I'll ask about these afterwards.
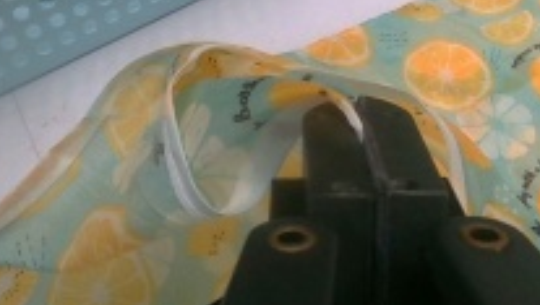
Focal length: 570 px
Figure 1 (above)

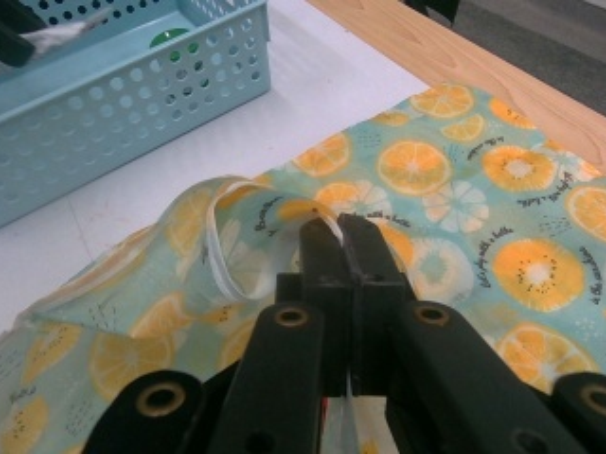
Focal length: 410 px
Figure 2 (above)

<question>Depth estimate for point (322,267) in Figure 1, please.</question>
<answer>about 68 mm</answer>
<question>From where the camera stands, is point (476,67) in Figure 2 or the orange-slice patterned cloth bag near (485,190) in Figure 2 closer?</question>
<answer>the orange-slice patterned cloth bag near (485,190) in Figure 2</answer>
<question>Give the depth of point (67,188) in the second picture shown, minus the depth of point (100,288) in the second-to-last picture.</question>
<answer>50 mm</answer>
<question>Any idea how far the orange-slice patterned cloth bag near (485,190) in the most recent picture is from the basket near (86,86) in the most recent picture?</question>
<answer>about 272 mm</answer>
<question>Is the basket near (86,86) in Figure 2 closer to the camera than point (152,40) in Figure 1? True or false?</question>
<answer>true</answer>
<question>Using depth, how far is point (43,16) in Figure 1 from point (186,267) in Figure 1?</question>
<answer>about 169 mm</answer>
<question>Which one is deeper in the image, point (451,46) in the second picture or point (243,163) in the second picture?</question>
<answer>point (451,46) in the second picture</answer>
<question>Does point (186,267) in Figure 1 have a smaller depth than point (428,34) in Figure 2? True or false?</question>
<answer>true</answer>
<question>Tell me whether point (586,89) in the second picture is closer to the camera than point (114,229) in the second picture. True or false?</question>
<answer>false</answer>
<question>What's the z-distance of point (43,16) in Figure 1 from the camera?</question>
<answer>about 322 mm</answer>
